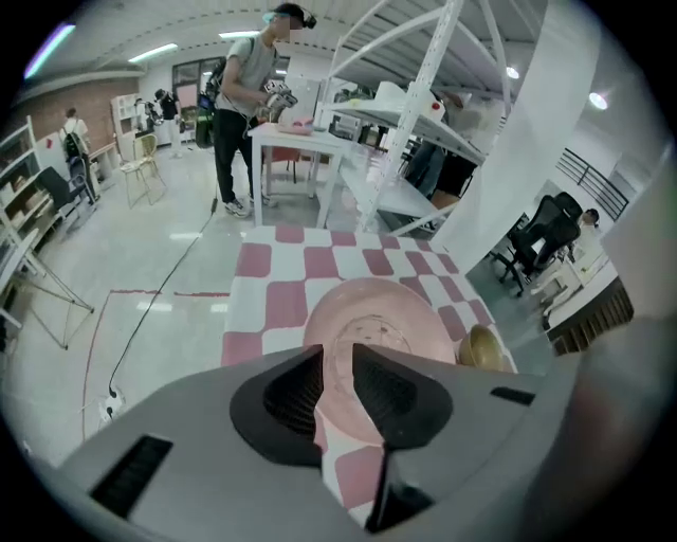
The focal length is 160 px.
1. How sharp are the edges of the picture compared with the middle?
Blurrier and darker, with fisheye distortion.
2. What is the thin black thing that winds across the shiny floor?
It is a power cable.
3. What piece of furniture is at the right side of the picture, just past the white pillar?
It is a black office chair.
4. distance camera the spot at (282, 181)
196.0 cm
